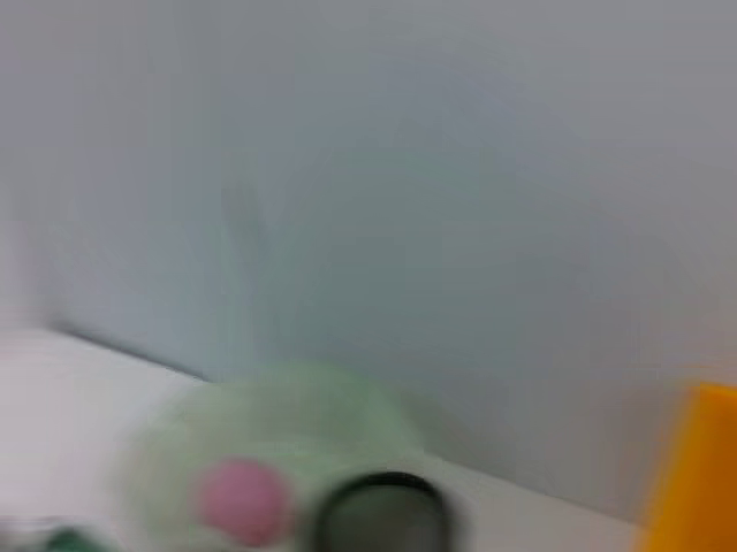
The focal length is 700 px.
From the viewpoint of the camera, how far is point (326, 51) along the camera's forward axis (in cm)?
48.2

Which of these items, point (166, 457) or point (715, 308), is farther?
point (166, 457)

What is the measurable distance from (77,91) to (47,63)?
0.147ft

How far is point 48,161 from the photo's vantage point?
751 mm

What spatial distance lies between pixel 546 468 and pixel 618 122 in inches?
10.25

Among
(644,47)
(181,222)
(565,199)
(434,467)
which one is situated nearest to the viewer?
(644,47)

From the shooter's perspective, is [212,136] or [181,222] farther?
[181,222]

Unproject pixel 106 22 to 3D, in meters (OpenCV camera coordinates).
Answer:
(-0.230, -0.218, 0.601)

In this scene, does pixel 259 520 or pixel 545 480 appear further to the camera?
pixel 545 480

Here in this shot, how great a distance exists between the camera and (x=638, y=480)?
480 millimetres

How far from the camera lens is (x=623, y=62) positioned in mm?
374

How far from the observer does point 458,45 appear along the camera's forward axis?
1.390 feet

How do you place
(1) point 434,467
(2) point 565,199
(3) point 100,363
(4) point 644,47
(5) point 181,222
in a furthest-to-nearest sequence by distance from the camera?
(3) point 100,363, (5) point 181,222, (1) point 434,467, (2) point 565,199, (4) point 644,47

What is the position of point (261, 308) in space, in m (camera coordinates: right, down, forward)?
(-0.105, 0.029, 0.639)

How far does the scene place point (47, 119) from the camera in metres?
0.717

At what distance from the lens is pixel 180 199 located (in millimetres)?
645

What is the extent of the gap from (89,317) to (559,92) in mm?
652

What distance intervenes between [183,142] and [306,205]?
139mm

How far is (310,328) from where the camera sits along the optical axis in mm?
609

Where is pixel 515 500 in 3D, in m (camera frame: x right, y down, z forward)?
(0.103, 0.166, 0.522)

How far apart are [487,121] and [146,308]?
0.472 meters

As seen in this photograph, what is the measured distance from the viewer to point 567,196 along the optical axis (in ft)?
1.387

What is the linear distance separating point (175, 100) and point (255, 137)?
0.090 metres
